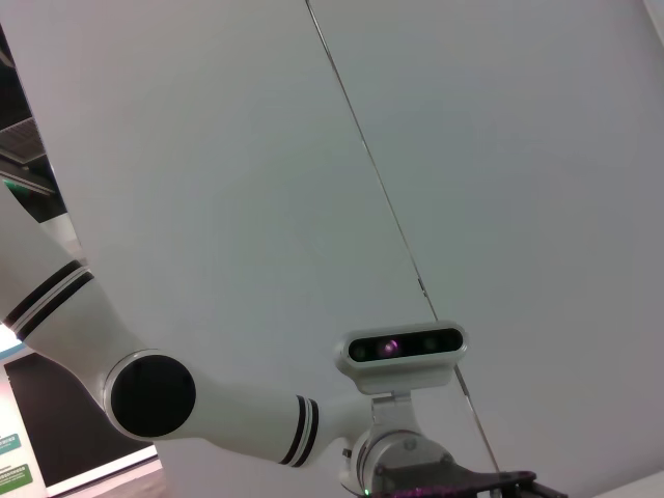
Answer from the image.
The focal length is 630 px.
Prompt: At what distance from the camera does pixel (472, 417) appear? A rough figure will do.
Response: Somewhere near 78 centimeters.

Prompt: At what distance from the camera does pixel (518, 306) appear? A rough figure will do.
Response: Somewhere near 78 centimeters.

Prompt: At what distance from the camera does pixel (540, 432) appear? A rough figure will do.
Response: Somewhere near 77 centimeters.

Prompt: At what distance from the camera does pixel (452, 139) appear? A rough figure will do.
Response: Somewhere near 79 centimeters.

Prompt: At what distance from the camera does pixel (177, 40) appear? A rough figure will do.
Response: Somewhere near 81 centimeters.

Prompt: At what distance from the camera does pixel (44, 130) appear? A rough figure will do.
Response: Somewhere near 80 centimeters.

